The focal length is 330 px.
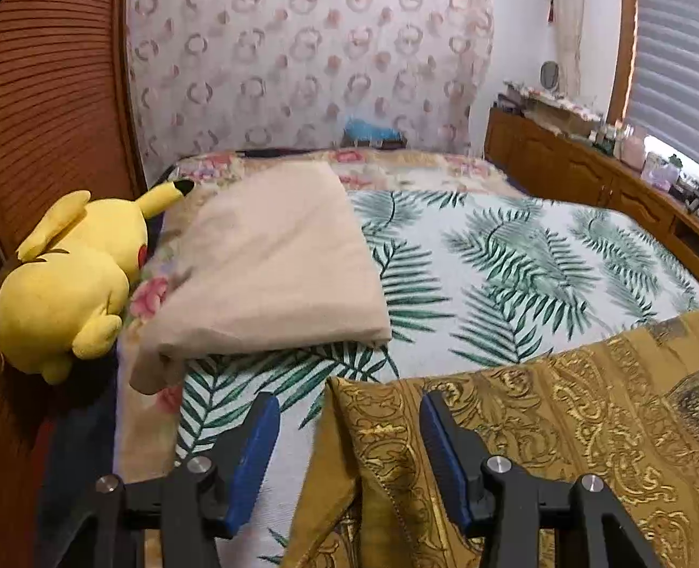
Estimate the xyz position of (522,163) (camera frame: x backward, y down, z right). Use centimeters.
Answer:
(-179.3, -78.5, 108.2)

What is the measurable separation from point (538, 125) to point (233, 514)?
2.16m

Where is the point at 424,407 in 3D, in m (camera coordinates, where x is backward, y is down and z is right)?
(-0.102, 0.040, 0.025)

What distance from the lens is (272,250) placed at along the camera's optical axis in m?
0.22

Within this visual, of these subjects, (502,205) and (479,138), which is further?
(479,138)

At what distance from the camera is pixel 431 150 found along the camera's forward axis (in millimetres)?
2077

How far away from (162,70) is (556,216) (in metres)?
2.05

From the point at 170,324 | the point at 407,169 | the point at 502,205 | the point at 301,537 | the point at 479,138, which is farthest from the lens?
the point at 479,138

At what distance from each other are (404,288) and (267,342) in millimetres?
113

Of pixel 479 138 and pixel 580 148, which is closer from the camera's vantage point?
pixel 580 148

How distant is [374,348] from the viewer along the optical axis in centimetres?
19.6

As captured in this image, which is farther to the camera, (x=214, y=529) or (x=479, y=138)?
(x=479, y=138)

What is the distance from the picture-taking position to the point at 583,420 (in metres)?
0.14

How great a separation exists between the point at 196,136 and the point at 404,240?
1925 mm

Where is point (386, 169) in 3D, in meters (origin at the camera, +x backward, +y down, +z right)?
(-1.247, -0.450, 0.144)

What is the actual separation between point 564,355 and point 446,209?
225mm

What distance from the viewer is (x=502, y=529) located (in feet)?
0.16

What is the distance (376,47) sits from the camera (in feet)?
5.34

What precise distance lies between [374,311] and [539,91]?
2037mm

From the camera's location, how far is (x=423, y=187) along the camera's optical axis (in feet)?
3.74

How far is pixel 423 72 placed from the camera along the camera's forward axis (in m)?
1.75

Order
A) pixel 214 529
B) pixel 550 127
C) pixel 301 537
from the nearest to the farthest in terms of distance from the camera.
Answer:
1. pixel 214 529
2. pixel 301 537
3. pixel 550 127

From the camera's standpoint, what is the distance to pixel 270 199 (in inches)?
10.97
